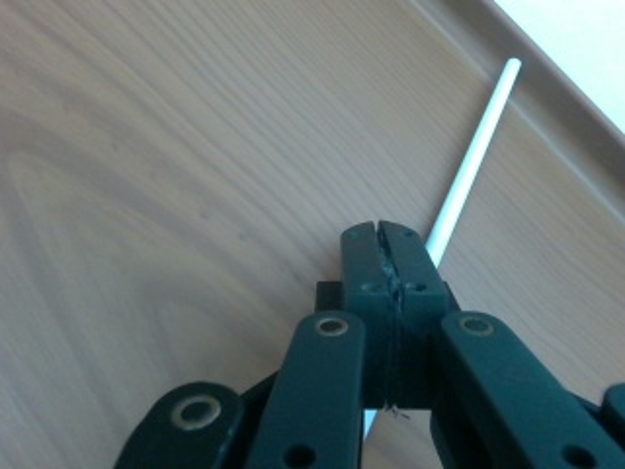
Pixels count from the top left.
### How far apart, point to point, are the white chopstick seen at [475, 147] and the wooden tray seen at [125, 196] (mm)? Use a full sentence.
The distance from the white chopstick seen at [475, 147] to the wooden tray seen at [125, 196] is 98 mm.

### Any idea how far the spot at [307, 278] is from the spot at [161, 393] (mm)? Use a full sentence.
The distance from the spot at [307, 278] to the spot at [161, 393] is 46 mm.

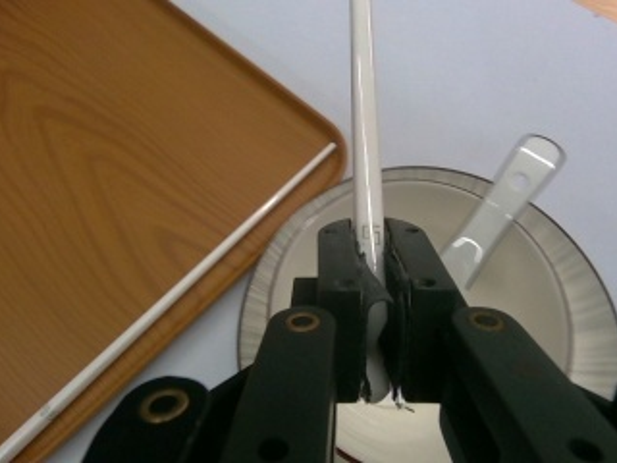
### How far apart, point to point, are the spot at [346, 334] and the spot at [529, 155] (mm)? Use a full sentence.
The distance from the spot at [346, 334] to the spot at [529, 155] is 128 mm.

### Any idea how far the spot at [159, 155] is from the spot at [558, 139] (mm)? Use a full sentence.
The distance from the spot at [159, 155] to the spot at [558, 139] is 265 mm.

